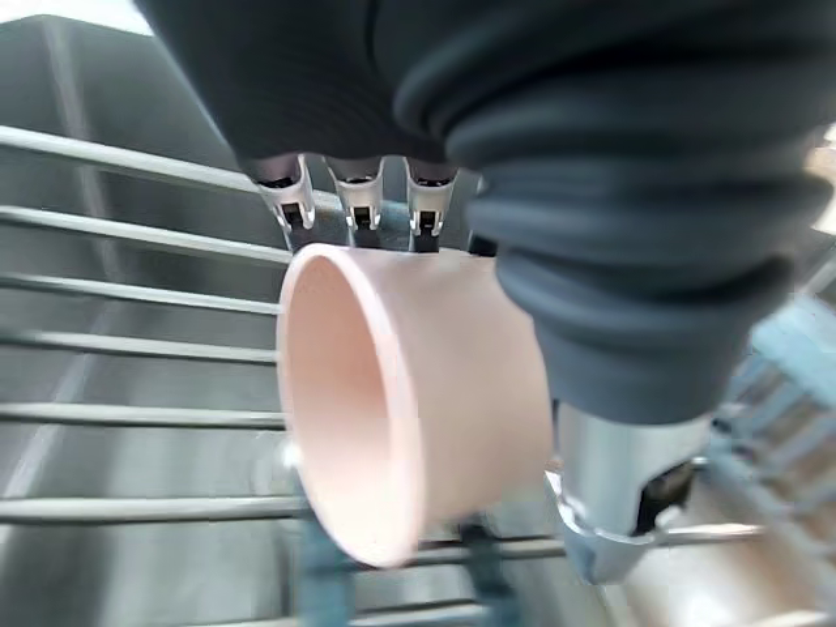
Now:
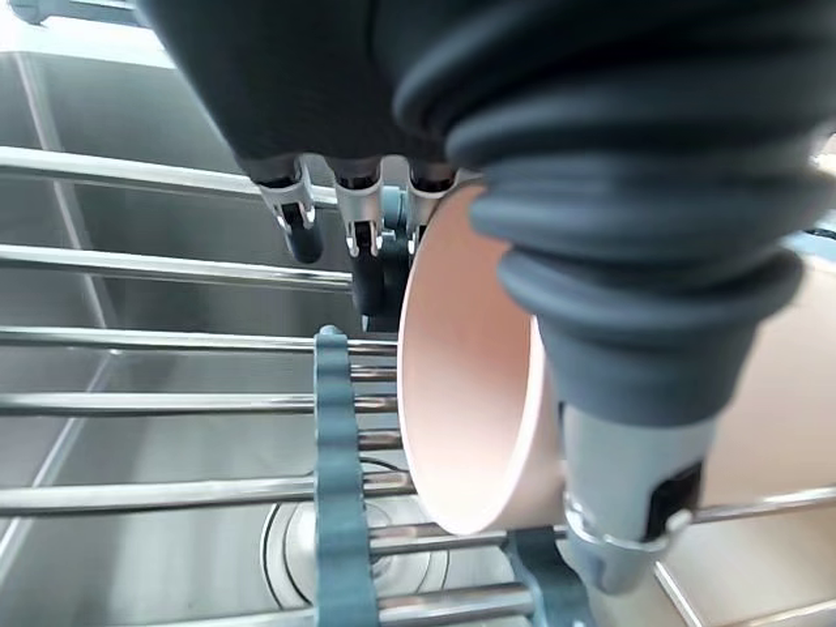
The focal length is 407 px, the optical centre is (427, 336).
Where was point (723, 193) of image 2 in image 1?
on the gripper
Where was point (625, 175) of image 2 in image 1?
on the gripper
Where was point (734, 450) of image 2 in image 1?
hidden
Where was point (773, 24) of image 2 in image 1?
on the gripper
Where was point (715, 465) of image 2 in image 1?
hidden
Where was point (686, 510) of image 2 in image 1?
on the gripper
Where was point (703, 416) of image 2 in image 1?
on the gripper
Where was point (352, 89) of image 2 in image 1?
on the gripper
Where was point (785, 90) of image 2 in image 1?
on the gripper
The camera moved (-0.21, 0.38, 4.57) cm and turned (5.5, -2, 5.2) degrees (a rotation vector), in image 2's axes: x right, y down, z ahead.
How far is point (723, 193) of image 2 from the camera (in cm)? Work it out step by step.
Match in image 1: it moves with the camera, so can't triangulate
Depth by eye ≈ 4.7 cm
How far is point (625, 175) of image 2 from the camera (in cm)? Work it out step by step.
Match in image 1: it moves with the camera, so can't triangulate
Depth by eye ≈ 4.8 cm
